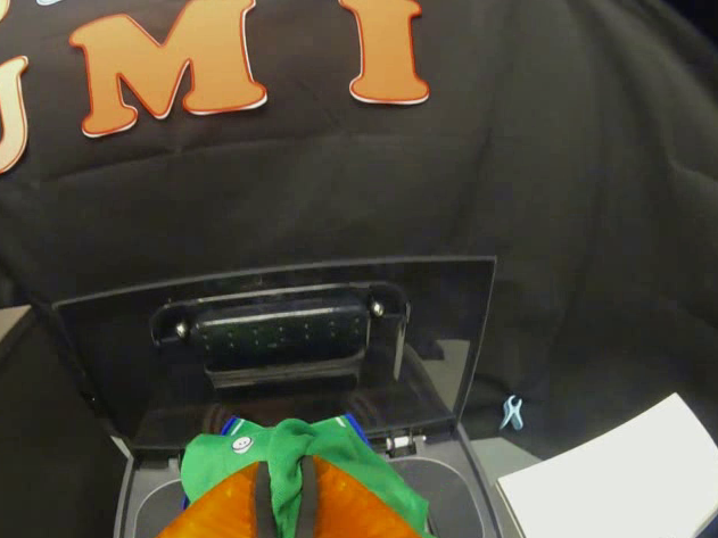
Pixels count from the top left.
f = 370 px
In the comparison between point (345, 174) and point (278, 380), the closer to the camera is point (278, 380).
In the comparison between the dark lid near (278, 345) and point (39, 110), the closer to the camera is the dark lid near (278, 345).
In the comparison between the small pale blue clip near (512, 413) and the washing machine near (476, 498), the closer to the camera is the washing machine.
